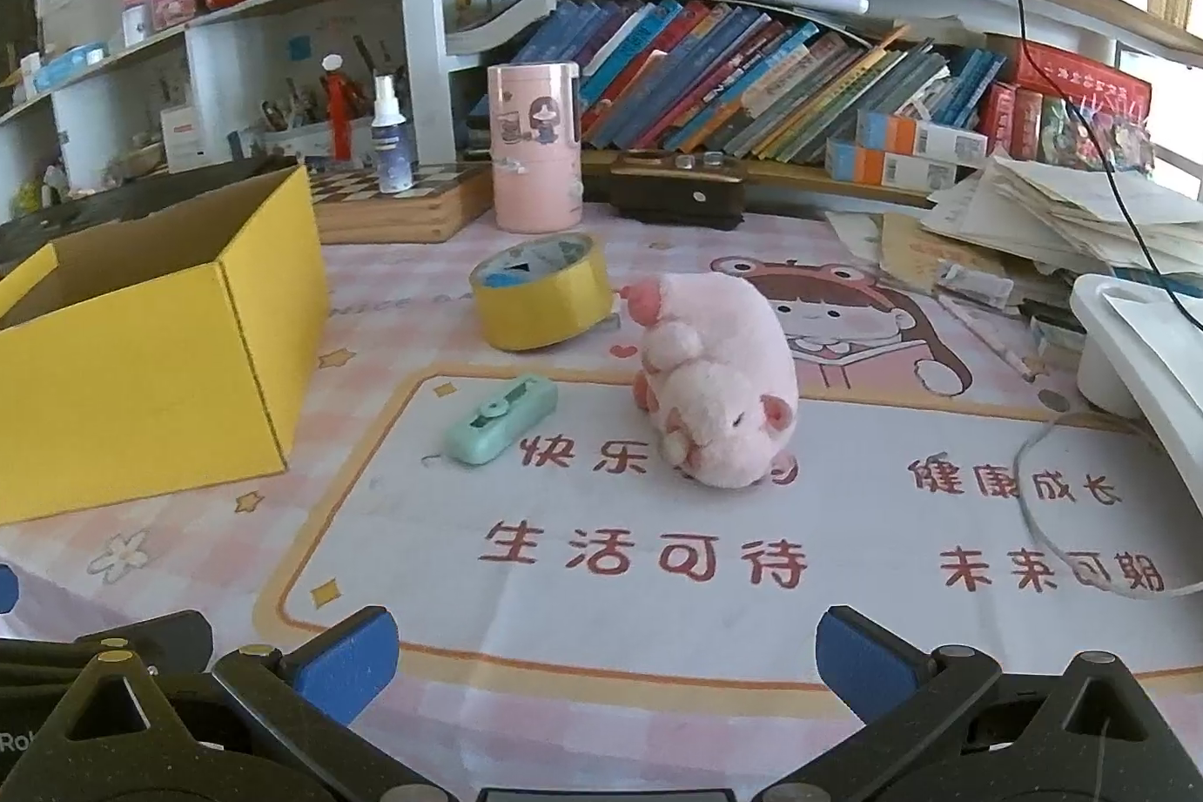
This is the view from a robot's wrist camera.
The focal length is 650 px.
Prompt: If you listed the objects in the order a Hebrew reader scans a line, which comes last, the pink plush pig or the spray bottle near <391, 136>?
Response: the spray bottle

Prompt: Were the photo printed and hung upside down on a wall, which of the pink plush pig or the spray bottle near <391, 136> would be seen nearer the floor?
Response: the spray bottle

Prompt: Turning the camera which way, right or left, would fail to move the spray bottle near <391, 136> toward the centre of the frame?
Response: right

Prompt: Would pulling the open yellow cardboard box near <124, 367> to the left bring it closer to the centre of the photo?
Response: no

